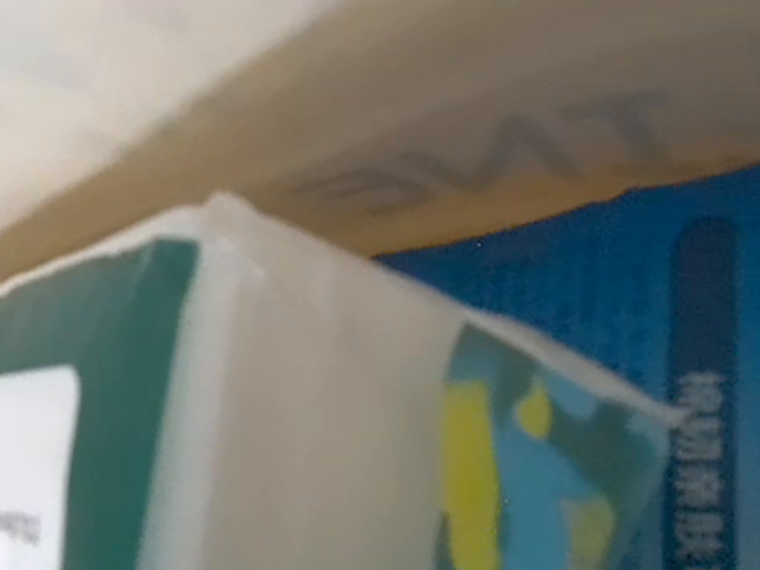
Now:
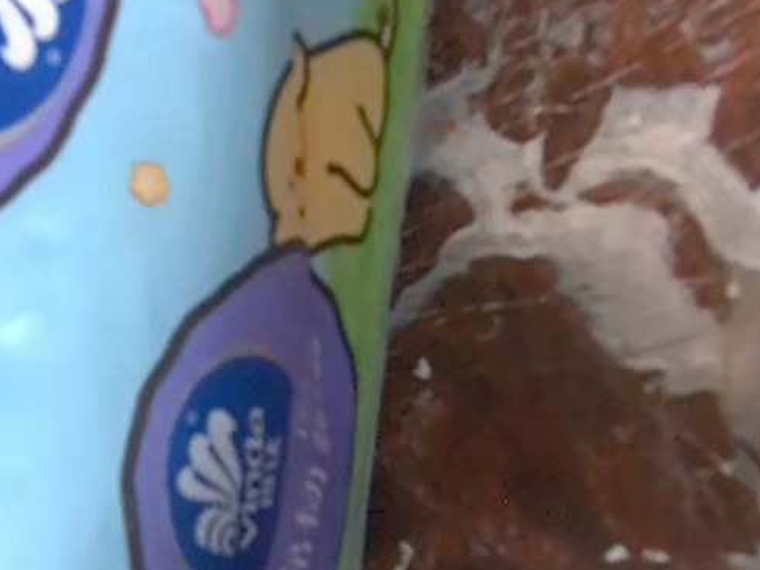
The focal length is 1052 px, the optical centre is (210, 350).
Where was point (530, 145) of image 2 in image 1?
out of view
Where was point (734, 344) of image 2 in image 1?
out of view
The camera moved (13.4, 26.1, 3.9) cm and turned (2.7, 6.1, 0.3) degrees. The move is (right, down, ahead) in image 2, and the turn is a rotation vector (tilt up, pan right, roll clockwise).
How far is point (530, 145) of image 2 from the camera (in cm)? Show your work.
Same point in image 1: out of view, so can't triangulate
Estimated depth ~ 12.4 cm
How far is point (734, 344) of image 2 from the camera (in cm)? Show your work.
Same point in image 1: out of view, so can't triangulate
Estimated depth ~ 10.9 cm
